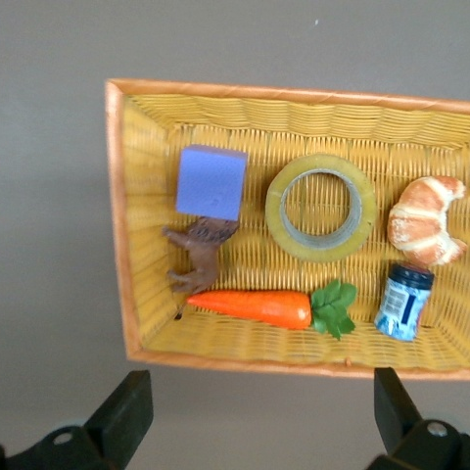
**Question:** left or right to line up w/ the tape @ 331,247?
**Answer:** The lateral correction needed for the tape @ 331,247 is to the right.

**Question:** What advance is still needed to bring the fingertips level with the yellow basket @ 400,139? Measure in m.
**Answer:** The forward offset of the yellow basket @ 400,139 from the gripper's fingertips along the gripper's axis is 0.254 meters.

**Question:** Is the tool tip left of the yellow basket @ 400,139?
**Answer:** yep

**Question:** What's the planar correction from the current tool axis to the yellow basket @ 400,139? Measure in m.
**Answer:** To center the yellow basket @ 400,139 on the tool axis, the gripper moves 0.132 meters right and 0.134 meters up.

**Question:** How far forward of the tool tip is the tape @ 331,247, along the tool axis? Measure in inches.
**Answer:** The gripper's remaining advance to be level with the tape @ 331,247 is 9.1 inches.

